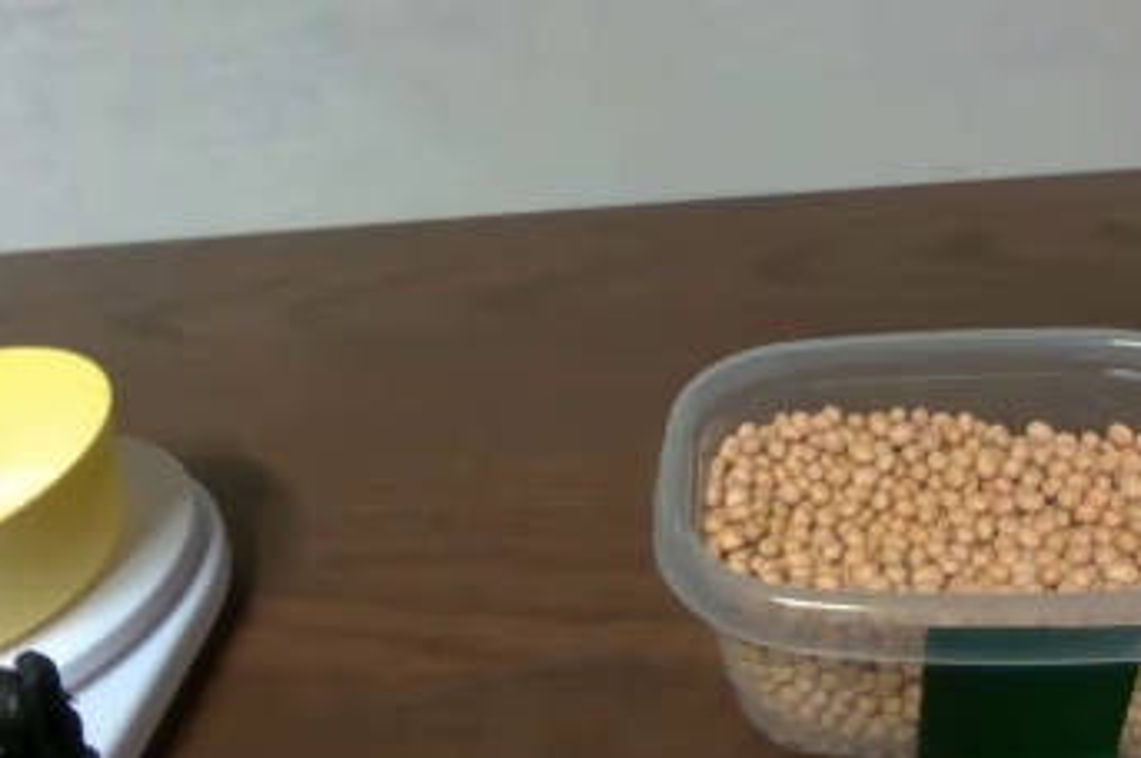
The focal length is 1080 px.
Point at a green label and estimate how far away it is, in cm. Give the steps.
Location: (1019, 719)
Opposite edges: (922, 695), (1121, 730)
Span in pixels = sqrt((1121 - 922)**2 + (730 - 695)**2) = 202 px
True span ~ 4.7 cm
Distance = focal length * true span / span in pixels = 1080 * 4.7 / 202 = 25.1 cm
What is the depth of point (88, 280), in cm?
63.6
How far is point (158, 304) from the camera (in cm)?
59.5
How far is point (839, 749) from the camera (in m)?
0.279
